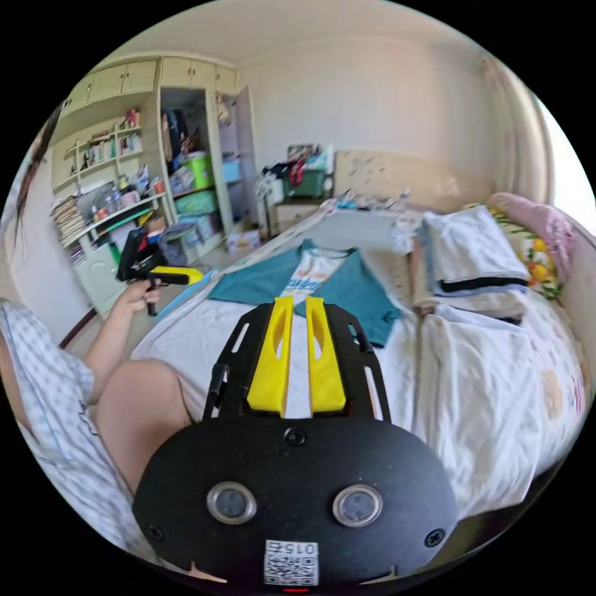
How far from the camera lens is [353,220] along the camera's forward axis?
1.35 m

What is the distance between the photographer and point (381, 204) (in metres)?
1.74

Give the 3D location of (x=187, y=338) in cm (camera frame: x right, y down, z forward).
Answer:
(-28.9, 8.2, 39.3)

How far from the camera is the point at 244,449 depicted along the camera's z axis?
4.1 cm

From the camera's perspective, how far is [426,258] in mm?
548

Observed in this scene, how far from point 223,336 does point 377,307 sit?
16.49 inches

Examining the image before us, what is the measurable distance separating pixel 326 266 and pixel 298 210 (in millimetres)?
1836

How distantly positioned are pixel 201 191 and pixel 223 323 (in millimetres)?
2834

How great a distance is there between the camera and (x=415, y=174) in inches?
64.84

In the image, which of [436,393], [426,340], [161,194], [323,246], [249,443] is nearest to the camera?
[249,443]

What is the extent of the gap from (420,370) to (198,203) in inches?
123.79

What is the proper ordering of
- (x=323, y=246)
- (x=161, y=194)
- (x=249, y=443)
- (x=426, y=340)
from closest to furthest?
(x=249, y=443) → (x=426, y=340) → (x=323, y=246) → (x=161, y=194)

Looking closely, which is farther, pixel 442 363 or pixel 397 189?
pixel 397 189

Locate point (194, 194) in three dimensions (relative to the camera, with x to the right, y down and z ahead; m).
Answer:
(-1.602, -1.703, 2.076)

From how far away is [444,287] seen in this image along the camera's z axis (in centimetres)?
41.7

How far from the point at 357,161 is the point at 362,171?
0.532ft

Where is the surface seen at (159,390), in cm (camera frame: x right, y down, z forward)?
(-27.1, 16.3, 25.0)

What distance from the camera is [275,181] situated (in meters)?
2.13

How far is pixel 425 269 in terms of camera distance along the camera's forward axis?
525 millimetres

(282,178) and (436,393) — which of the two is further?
(282,178)

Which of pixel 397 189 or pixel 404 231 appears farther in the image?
pixel 397 189

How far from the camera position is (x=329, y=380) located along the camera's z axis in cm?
6.8

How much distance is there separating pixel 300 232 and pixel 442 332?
100.9 cm
